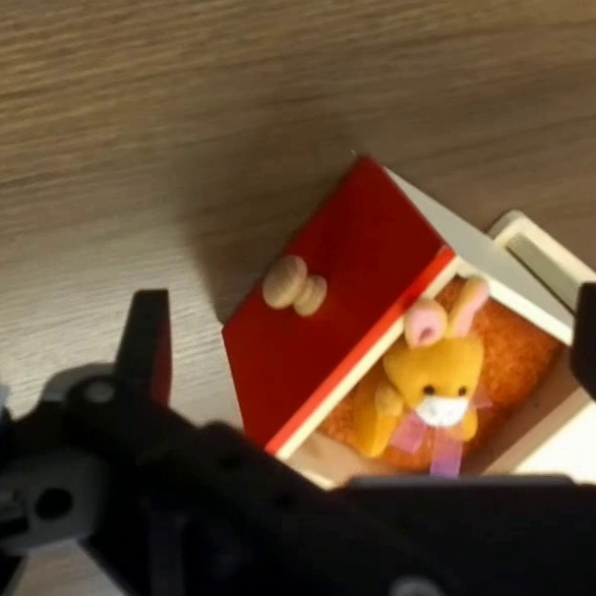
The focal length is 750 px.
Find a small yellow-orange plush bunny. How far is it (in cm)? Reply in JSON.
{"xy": [423, 380], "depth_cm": 27.9}
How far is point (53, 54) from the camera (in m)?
0.301
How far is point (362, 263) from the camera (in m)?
0.306
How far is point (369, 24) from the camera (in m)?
0.322
